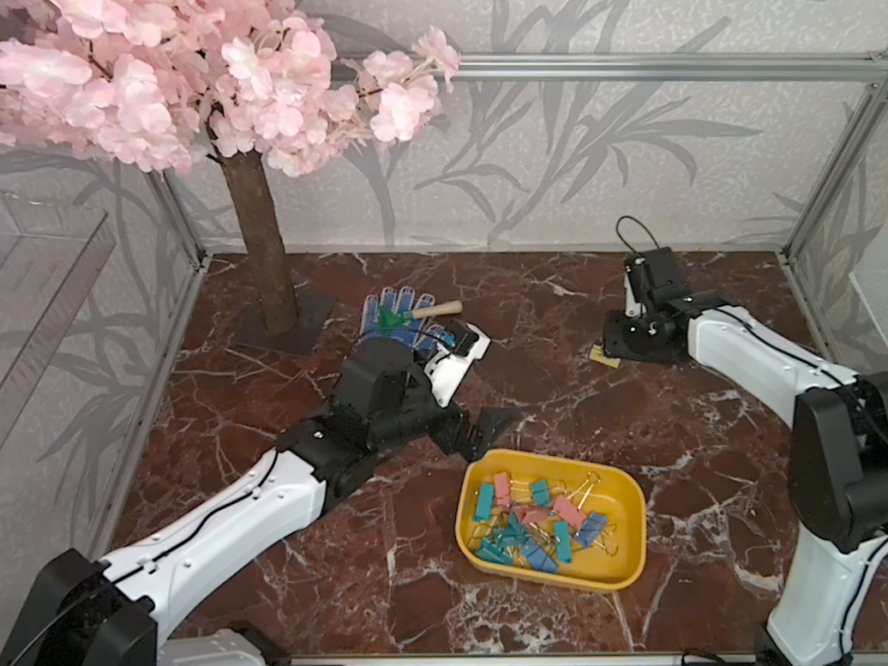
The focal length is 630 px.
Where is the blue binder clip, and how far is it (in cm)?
(596, 521), 87.8 cm
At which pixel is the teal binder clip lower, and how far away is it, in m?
(485, 501), 0.889 m
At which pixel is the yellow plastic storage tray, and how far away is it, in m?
(618, 493), 0.902 m
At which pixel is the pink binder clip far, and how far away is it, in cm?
(568, 511), 87.1 cm
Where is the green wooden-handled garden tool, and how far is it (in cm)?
(389, 321), 111.9 cm
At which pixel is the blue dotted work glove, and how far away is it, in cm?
(391, 311), 113.7 cm
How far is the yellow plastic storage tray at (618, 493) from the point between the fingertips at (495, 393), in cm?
26.6
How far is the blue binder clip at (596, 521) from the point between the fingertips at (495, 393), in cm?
25.5
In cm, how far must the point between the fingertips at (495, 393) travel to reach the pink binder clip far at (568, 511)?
22.0
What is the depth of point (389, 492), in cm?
92.1
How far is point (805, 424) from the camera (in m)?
0.519
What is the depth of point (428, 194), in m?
1.180
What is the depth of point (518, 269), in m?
1.207
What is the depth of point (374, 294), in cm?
117.1
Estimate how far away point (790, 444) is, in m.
0.540
